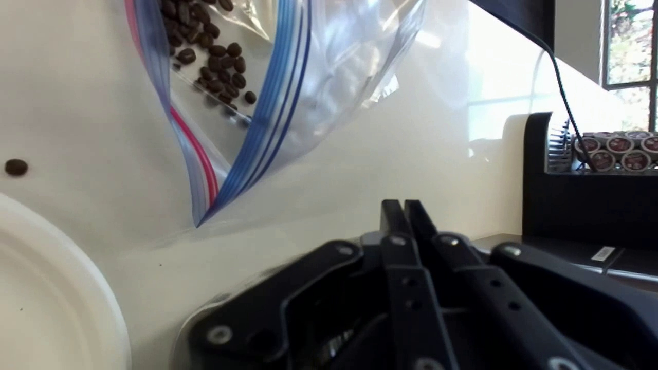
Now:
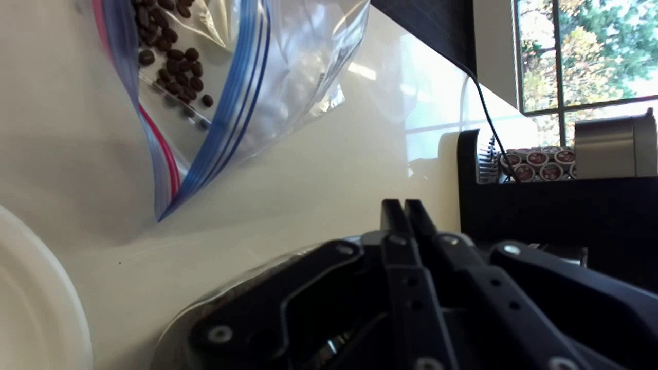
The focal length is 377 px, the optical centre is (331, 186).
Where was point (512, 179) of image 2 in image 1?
[587, 166]
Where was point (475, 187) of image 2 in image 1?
[542, 177]
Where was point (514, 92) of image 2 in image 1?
[597, 59]
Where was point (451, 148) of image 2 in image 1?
[517, 130]
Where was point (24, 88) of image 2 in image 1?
[65, 96]
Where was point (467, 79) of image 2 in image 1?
[541, 54]
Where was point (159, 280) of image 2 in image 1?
[198, 282]
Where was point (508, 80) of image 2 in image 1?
[591, 47]
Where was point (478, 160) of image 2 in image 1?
[548, 147]
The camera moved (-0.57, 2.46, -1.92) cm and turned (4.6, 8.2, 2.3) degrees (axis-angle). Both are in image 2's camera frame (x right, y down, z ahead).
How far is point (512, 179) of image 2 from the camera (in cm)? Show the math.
Same point in image 1: (587, 166)
Lens distortion: small
With the camera's turn undone = (587, 166) rotated by (-4.6, -8.2, -2.3) degrees = (514, 188)
Shift in y = 188 - 179 = 9 px, too small to triangulate
Depth ≈ 100.5 cm
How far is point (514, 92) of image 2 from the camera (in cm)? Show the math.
Same point in image 1: (597, 59)
Lens distortion: small
With the camera's turn undone = (597, 59) rotated by (-4.6, -8.2, -2.3) degrees = (514, 92)
Shift in x = 514 - 514 = 0 px, too small to triangulate
Depth ≈ 391.7 cm
